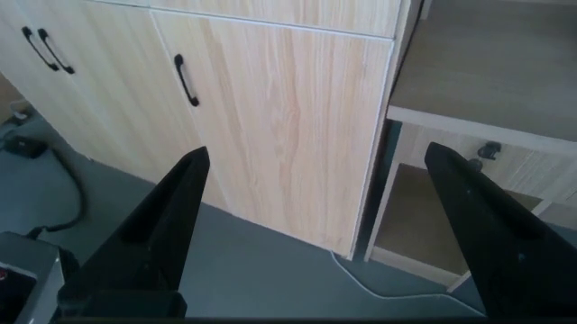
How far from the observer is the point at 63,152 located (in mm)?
1318

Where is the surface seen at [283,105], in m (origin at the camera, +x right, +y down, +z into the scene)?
(-0.008, -0.116, 0.548)

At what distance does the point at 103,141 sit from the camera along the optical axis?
0.993 meters

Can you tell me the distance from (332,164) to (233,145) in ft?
0.794

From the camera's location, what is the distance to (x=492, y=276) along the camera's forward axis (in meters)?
0.086

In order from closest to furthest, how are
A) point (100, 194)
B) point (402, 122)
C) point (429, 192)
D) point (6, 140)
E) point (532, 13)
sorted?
point (402, 122) < point (532, 13) < point (429, 192) < point (100, 194) < point (6, 140)

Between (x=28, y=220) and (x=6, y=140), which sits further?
(x=6, y=140)

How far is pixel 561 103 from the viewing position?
0.452 meters

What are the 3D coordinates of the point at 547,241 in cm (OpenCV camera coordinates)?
(7.0, 2.0, 7.7)

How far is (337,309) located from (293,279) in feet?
0.542

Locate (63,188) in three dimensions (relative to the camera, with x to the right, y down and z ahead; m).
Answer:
(-0.936, 0.088, 1.200)

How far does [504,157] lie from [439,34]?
0.965 ft

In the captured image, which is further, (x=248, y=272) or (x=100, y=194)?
(x=100, y=194)

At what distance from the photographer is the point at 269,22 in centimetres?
43.8

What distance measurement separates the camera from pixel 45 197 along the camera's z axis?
119.4cm

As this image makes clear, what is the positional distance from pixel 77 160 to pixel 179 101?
939mm

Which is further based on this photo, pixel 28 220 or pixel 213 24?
pixel 28 220

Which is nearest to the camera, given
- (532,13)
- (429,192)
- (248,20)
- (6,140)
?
(248,20)

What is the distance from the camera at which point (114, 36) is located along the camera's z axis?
57.6 cm

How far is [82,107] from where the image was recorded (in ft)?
2.798

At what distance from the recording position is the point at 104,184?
1.159 metres

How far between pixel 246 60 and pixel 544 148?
485 mm

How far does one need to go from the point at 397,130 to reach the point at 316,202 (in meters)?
0.280
